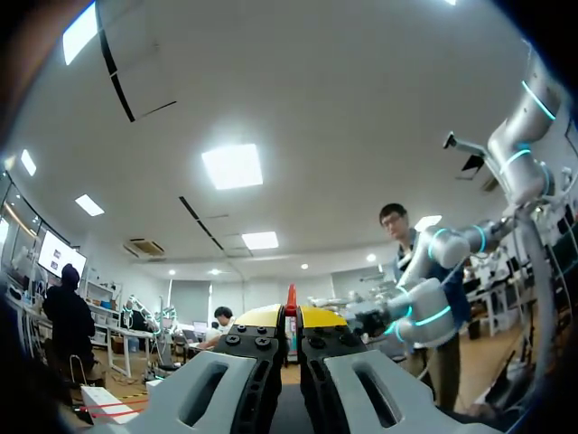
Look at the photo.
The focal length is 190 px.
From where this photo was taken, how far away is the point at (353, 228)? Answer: About 3.502 meters
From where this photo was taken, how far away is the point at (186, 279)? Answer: About 5.167 meters
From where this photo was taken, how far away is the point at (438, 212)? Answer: About 3.352 meters
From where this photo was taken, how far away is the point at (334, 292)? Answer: About 4.972 meters
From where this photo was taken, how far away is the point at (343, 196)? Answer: About 2.663 meters
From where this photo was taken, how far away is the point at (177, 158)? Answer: About 1.734 meters
